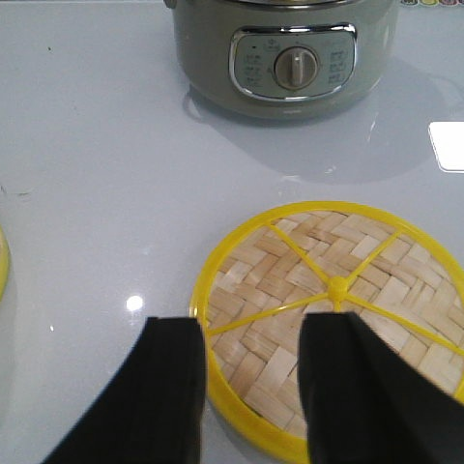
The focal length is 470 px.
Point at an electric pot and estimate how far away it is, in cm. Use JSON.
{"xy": [268, 58], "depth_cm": 44.0}
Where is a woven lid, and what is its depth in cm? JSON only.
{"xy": [302, 258], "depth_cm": 36.9}
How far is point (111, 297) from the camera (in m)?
0.39
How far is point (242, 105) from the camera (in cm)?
49.5
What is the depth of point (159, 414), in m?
0.07
